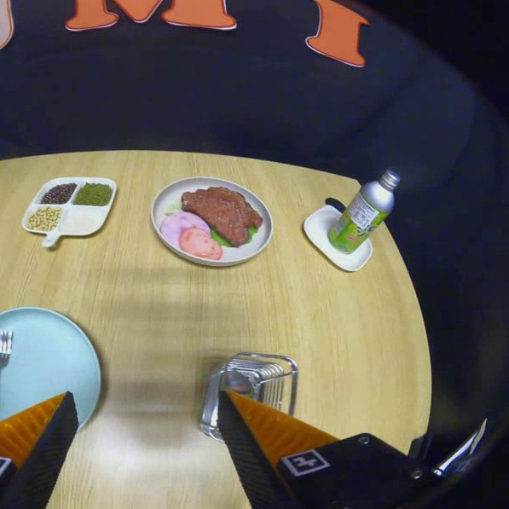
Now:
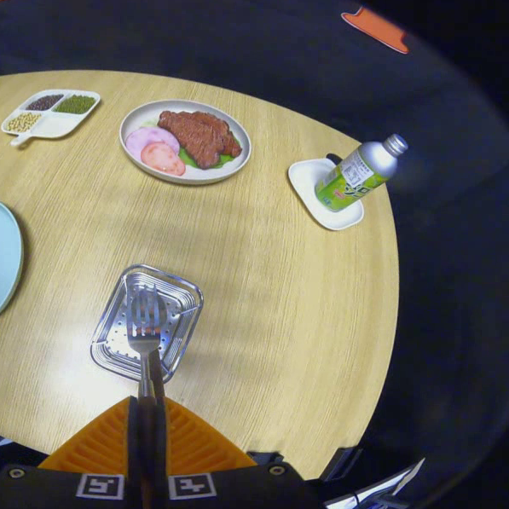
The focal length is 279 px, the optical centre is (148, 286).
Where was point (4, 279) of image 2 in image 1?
[86, 388]
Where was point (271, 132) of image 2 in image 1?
[275, 191]
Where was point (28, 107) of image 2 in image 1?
[43, 199]
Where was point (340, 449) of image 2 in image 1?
[414, 440]
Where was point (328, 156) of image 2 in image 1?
[328, 201]
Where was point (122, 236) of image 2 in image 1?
[187, 329]
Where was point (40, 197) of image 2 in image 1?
[92, 301]
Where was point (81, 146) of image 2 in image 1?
[115, 241]
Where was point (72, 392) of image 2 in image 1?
[184, 476]
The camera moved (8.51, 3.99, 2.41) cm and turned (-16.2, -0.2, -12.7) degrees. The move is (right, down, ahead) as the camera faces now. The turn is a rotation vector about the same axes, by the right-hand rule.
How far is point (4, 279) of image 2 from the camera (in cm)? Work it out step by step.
Match in image 1: (86, 388)
Lens distortion: too large to triangulate
Depth by eye ≈ 32.3 cm
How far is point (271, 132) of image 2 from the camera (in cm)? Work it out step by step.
Match in image 1: (275, 191)
Lens distortion: too large to triangulate
Depth by eye ≈ 39.3 cm
